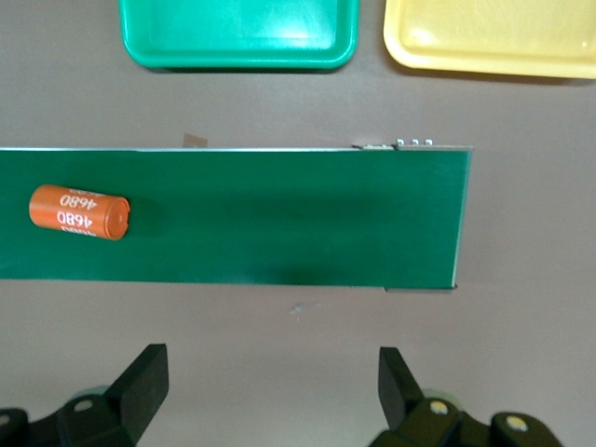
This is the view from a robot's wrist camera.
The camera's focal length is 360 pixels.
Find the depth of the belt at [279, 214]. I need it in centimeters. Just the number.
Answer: 38.3
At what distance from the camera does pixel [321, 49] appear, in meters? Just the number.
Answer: 0.397
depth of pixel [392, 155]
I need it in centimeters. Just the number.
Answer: 36.3
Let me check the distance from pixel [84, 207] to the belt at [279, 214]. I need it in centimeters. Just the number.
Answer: 19.6
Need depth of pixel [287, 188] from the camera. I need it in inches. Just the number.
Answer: 14.8
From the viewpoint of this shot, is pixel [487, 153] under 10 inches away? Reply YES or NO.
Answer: NO
